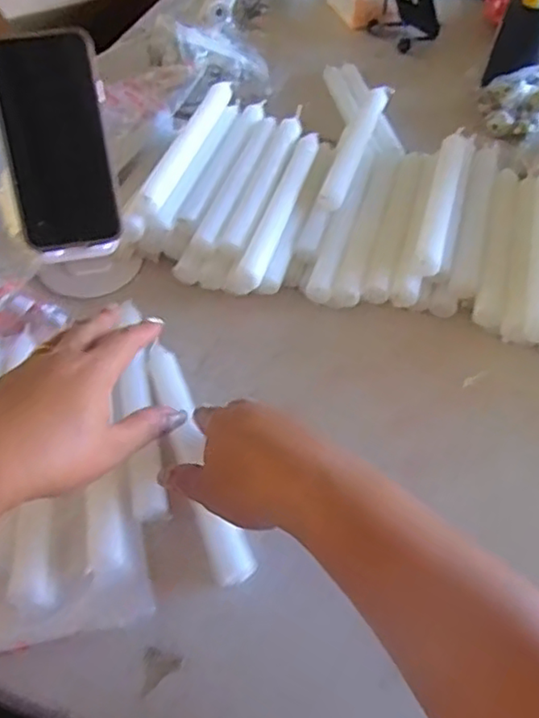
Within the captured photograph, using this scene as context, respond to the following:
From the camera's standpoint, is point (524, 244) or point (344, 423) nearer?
point (344, 423)

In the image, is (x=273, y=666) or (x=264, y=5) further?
(x=264, y=5)

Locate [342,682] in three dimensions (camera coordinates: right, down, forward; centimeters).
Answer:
(4.1, 18.5, 35.0)

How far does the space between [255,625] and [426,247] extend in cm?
32.4

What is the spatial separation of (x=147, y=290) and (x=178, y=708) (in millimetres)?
346

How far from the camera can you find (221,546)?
397mm

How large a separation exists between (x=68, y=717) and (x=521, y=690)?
0.245m

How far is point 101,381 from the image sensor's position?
325mm

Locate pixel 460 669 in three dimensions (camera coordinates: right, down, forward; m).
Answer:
(0.083, 0.136, 0.270)

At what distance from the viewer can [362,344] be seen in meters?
0.512

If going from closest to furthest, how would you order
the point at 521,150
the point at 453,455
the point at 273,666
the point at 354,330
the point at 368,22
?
the point at 273,666 → the point at 453,455 → the point at 354,330 → the point at 521,150 → the point at 368,22

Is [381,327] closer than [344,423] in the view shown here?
No

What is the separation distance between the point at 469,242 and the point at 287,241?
6.22 inches

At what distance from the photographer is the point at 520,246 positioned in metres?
0.532

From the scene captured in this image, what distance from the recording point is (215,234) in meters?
0.523

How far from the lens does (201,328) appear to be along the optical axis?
0.532m

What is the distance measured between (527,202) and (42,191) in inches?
16.78

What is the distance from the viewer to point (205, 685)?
0.354 m

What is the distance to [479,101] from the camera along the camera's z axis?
731 mm

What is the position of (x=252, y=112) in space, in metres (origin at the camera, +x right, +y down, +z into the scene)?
(-0.018, -0.258, 0.646)

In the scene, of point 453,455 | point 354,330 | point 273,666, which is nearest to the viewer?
point 273,666

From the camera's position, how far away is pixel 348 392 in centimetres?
48.0

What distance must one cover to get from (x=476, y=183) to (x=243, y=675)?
0.478 meters
